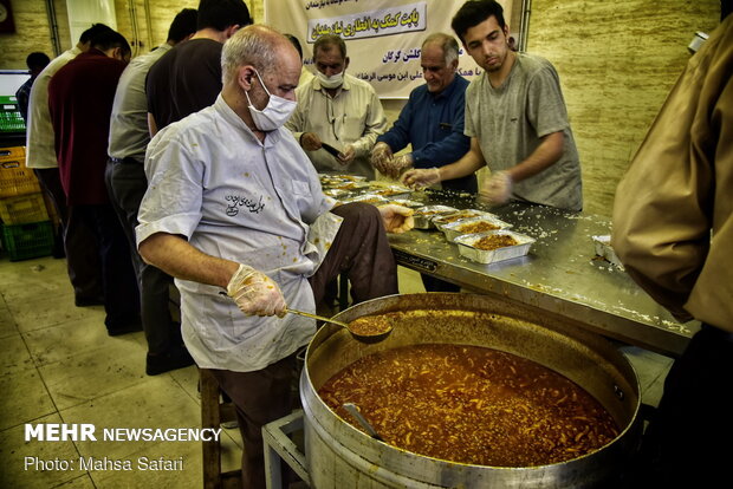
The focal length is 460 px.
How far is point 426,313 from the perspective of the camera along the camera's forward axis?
156 centimetres

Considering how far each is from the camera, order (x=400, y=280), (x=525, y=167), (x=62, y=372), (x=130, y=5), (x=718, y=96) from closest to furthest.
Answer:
(x=718, y=96) → (x=525, y=167) → (x=62, y=372) → (x=400, y=280) → (x=130, y=5)

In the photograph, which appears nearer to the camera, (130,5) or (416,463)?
(416,463)

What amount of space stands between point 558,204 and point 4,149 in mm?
5056

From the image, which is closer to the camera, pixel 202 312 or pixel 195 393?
pixel 202 312

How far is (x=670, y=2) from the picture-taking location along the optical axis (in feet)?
11.0

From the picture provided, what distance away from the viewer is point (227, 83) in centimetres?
158

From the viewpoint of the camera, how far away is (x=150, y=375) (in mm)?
2951

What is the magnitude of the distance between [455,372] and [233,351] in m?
0.75

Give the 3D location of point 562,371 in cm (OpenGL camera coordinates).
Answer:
(60, -39, -141)

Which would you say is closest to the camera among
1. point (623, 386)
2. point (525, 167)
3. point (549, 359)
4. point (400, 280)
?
point (623, 386)

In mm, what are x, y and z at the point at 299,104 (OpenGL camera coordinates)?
(-580, 1217, -4000)

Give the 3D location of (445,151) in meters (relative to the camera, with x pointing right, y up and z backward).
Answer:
(0.55, 0.65, -3.22)

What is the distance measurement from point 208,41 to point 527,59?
1690 mm

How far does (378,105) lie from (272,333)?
2963 millimetres

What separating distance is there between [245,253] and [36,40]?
7.34 meters

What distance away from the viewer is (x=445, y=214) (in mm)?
2326

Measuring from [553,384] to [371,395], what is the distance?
1.81ft

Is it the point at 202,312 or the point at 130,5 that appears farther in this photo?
the point at 130,5

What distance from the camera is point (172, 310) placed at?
3.93 meters

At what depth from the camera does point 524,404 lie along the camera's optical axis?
4.20 feet

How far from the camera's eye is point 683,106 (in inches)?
31.4

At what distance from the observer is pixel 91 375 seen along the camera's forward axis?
2.92m
